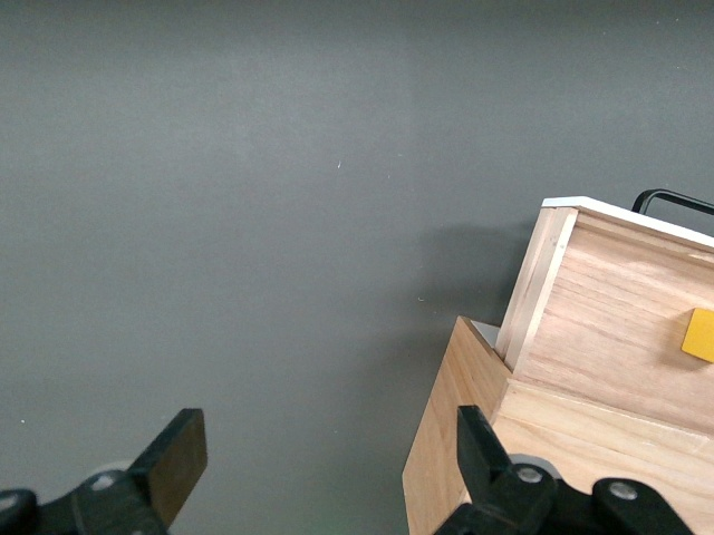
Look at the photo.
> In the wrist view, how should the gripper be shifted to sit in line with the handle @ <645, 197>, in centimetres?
Right 28.1 centimeters, then up 11.1 centimeters
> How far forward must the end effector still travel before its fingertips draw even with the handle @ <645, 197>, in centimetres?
25.5 centimeters
